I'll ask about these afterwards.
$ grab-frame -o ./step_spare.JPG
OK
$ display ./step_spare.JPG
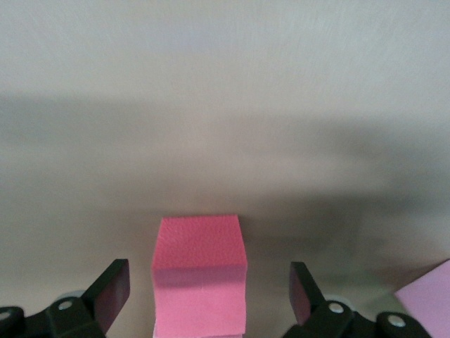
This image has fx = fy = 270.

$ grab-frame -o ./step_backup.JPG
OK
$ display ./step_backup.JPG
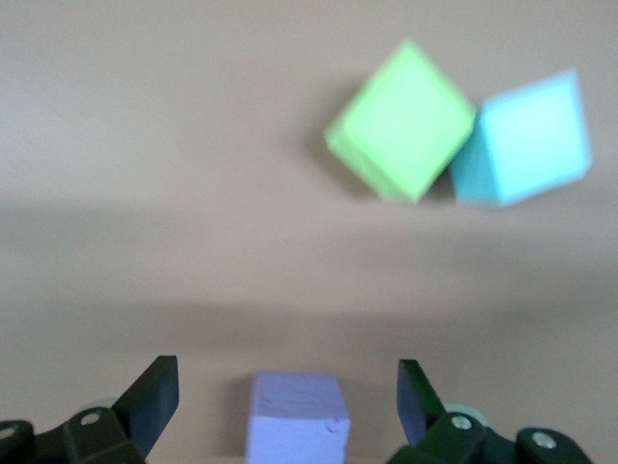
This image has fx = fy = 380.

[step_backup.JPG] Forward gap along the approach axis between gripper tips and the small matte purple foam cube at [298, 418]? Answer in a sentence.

Looking down the gripper's axis, the fingertips are behind the small matte purple foam cube at [298, 418] by 5 cm.

